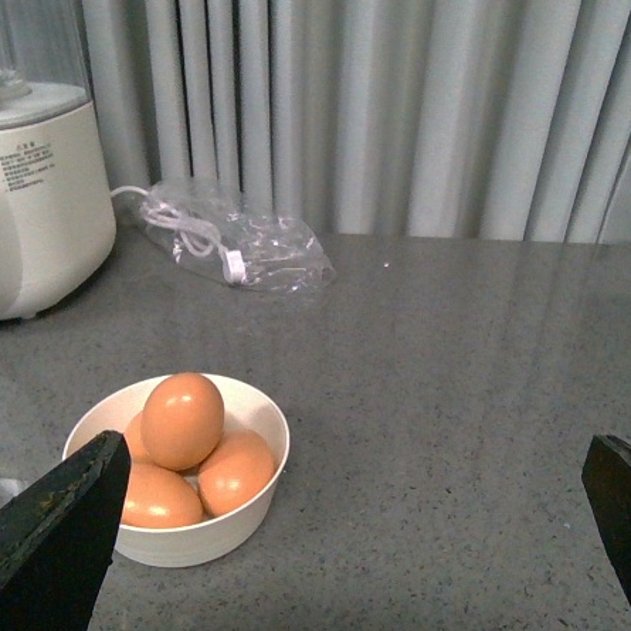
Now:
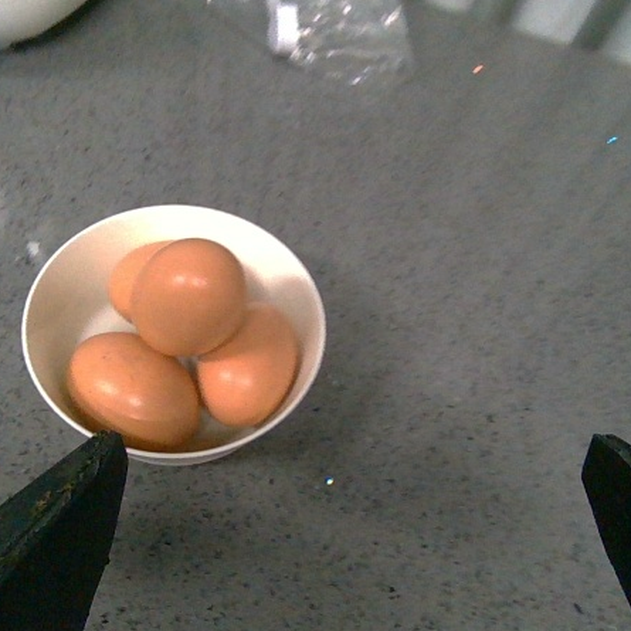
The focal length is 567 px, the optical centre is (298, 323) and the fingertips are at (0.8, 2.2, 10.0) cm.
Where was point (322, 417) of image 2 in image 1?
[308, 514]
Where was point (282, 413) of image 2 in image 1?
[263, 488]
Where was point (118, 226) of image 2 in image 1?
[125, 395]
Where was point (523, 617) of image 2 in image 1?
out of view
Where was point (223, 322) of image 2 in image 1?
[208, 429]
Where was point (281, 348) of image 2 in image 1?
[259, 452]
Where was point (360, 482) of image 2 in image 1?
[348, 556]
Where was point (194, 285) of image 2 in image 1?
[182, 401]
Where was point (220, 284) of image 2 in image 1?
[200, 398]
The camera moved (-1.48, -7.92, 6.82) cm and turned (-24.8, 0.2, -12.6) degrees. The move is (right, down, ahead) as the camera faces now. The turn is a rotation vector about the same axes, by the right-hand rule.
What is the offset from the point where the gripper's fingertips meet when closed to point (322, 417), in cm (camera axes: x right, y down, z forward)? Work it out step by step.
Same point in image 1: (308, 514)
Lens distortion: small
With the camera's turn undone = (308, 514) rotated by (24.8, -0.2, 12.6) degrees = (292, 261)
Shift in y = 261 - 417 = -156 px
Pixels from centre = 261 - 323 = -62 px
Depth = (focal length * move down - pixels from centre * move ahead) / shift = (567 * (-7.92) - (-62) * 6.82) / (-156) = (-4490.64 - (-422.84)) / (-156) = -4067.8 / (-156) = 26.1 cm
Right of the camera = (x - centre x) * depth / focal length = (322 - 298) * 26.1 / 567 = 1.1 cm
Down from the camera = (y - centre y) * depth / focal length = (417 - 323) * 26.1 / 567 = 4.3 cm
From the fingertips = (right, down, depth) - fingertips = (1.1, 4.3, 26.1) - (0.8, 2.2, 10.0) = (0.3, 2.1, 16.1) cm
If I closed now, would that point be between the fingertips? no
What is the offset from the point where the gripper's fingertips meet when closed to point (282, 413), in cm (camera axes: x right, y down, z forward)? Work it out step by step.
Same point in image 1: (263, 488)
Lens distortion: small
With the camera's turn undone = (263, 488) rotated by (24.8, -0.2, 12.6) degrees = (255, 228)
Shift in y = 228 - 413 = -185 px
Pixels from centre = 228 - 323 = -95 px
Depth = (focal length * move down - pixels from centre * move ahead) / shift = (567 * (-7.92) - (-95) * 6.82) / (-185) = (-4490.64 - (-647.9)) / (-185) = -3842.74 / (-185) = 20.8 cm
Right of the camera = (x - centre x) * depth / focal length = (282 - 298) * 20.8 / 567 = -0.6 cm
Down from the camera = (y - centre y) * depth / focal length = (413 - 323) * 20.8 / 567 = 3.3 cm
From the fingertips = (right, down, depth) - fingertips = (-0.6, 3.3, 20.8) - (0.8, 2.2, 10.0) = (-1.4, 1.1, 10.8) cm
If I closed now, would that point be between the fingertips? no
